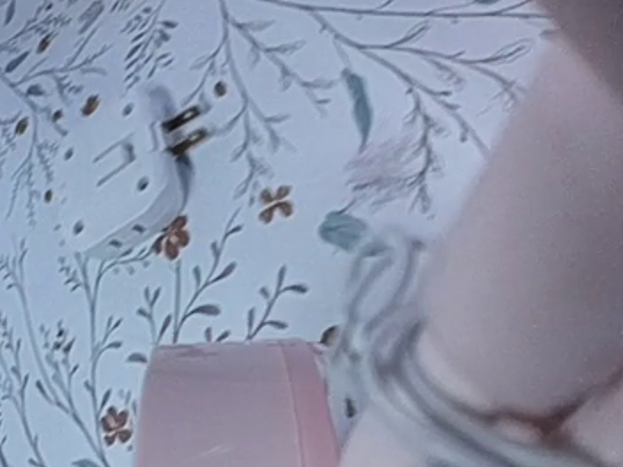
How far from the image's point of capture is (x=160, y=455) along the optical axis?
0.245ft

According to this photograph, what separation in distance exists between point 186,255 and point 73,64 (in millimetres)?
150

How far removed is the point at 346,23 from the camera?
0.225 meters

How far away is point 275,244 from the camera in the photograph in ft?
0.680

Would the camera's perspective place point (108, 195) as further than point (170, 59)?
No

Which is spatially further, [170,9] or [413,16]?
[170,9]

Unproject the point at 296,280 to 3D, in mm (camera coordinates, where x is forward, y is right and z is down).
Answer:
(199, -5, 16)

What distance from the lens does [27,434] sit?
9.14 inches

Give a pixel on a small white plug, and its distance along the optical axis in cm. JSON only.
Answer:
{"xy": [130, 176], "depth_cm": 22.8}

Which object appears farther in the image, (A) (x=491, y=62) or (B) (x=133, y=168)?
(B) (x=133, y=168)

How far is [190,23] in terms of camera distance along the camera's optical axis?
266 millimetres

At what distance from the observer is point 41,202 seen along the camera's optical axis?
0.274 metres

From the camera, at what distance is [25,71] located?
32.2 cm

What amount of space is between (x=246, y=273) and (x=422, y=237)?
63mm

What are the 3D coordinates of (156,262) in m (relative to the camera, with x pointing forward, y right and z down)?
(0.228, -0.060, 0.011)

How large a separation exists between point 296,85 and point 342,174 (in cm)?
4.5

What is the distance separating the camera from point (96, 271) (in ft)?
0.795

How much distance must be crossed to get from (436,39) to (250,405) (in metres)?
0.162
